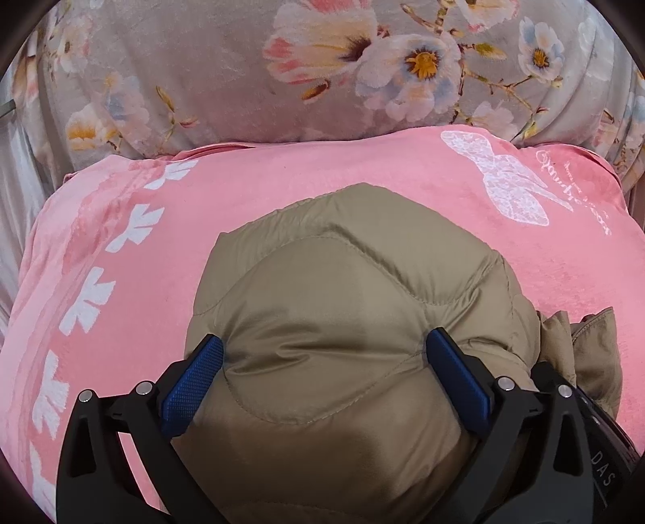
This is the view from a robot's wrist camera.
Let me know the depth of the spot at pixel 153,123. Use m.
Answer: 0.374 metres
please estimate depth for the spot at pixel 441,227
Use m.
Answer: 0.124 metres
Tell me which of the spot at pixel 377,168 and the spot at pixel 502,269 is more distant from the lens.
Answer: the spot at pixel 377,168
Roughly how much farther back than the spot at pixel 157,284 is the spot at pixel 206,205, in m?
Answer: 0.088 metres
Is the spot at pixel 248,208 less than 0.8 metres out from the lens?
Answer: yes
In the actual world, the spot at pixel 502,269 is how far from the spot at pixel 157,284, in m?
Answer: 0.320 metres
